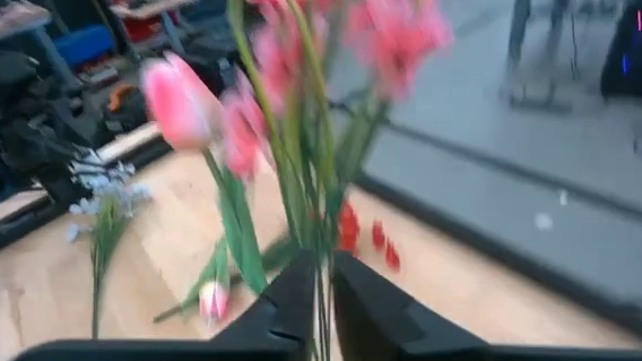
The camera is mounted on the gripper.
Question: What's the pink tulip bud at (213,293)'s width?
A. 23 mm B. 49 mm C. 34 mm D. 71 mm
Answer: C.

Question: Depth to the pink tulip bud at (213,293), please.
A. 2290 mm B. 434 mm C. 1315 mm D. 755 mm
Answer: B.

